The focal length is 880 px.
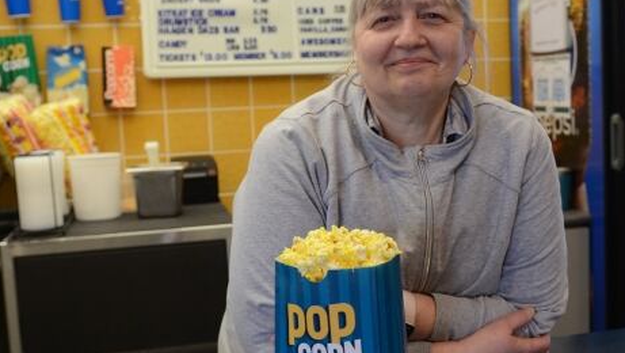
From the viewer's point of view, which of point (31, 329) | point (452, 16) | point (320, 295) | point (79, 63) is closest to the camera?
point (320, 295)

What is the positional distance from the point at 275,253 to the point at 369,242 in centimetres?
39

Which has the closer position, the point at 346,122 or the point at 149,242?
the point at 346,122

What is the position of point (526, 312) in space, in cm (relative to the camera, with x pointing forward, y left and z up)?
(154, -38, -24)

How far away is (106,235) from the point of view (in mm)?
2672

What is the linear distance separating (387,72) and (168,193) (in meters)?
1.54

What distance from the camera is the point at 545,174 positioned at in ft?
5.37

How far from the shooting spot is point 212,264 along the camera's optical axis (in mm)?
2745

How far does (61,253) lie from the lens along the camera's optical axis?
265cm

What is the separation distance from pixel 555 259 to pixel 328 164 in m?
0.47

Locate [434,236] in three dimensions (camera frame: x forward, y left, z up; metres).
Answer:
(1.57, -0.22, -0.11)

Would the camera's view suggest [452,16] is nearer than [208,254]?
Yes

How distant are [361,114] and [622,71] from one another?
1.75m

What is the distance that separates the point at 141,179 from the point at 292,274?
1919 millimetres

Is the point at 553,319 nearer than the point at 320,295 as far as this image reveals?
No

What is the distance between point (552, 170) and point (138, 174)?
5.41 ft

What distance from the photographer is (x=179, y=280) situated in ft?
8.94

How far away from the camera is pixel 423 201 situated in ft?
5.11

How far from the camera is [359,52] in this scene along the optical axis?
61.7 inches

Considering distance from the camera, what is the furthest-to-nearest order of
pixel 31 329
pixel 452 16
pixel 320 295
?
1. pixel 31 329
2. pixel 452 16
3. pixel 320 295

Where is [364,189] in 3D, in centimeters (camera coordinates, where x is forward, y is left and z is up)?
(157, -9, -2)

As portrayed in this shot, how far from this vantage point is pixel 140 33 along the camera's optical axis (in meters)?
3.50

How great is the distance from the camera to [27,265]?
263 centimetres
